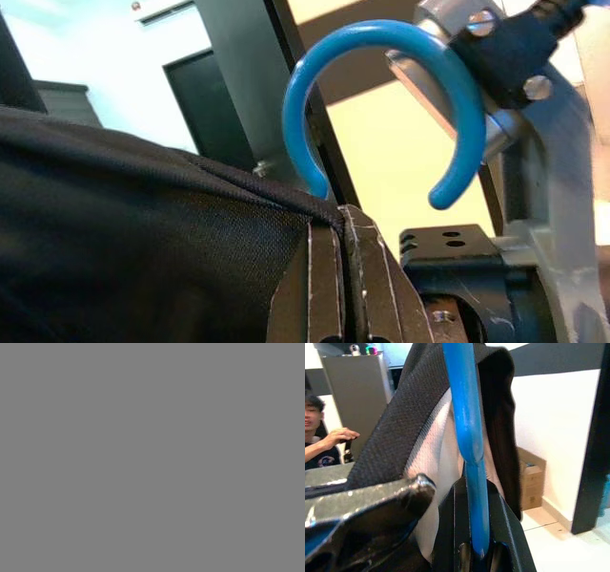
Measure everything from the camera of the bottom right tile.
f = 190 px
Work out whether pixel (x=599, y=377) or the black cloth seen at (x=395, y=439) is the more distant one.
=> pixel (x=599, y=377)
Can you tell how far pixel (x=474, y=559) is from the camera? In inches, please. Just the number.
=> 2.4
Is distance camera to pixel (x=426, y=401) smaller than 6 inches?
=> Yes.
